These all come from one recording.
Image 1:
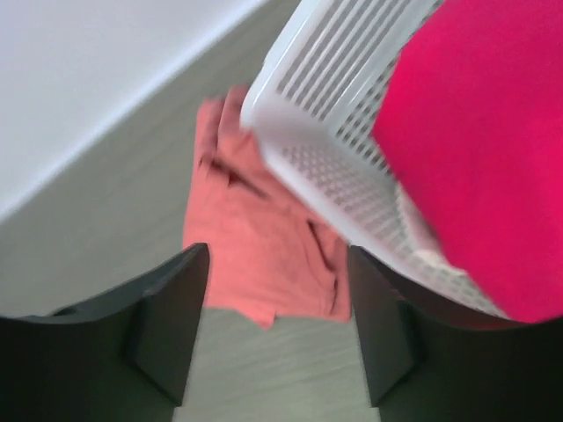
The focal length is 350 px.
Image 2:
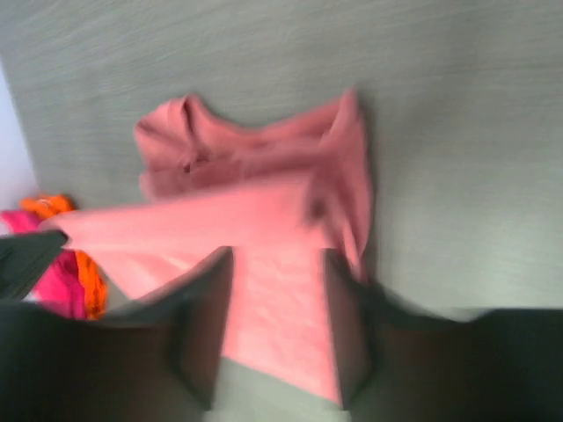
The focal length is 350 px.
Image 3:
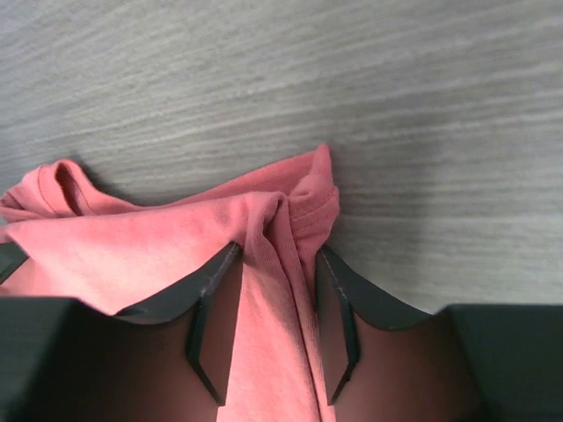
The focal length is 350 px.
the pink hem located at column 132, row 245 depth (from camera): 7.0 inches
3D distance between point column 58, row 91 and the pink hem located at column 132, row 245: 4.3 inches
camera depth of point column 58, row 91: 8.1 inches
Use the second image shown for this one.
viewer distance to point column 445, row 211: 8.1 inches
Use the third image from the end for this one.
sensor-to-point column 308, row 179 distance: 10.0 inches
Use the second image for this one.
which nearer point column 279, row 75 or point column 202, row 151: Point column 279, row 75
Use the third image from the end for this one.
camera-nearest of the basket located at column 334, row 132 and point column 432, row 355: Point column 432, row 355
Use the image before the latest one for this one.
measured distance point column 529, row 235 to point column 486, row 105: 2.9 inches
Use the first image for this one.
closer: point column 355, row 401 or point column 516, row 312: Point column 516, row 312
